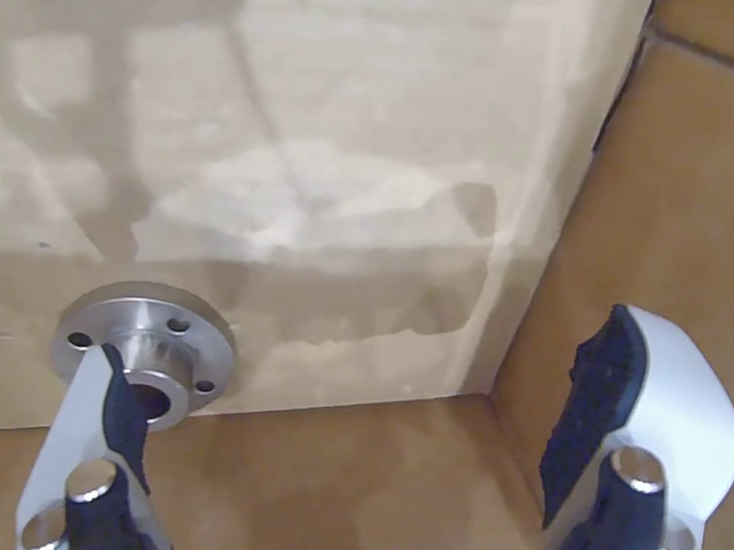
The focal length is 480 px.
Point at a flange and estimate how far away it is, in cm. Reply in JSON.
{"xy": [143, 340], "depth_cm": 14.5}
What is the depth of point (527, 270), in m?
0.16
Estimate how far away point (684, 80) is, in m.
0.11
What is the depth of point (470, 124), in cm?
12.2
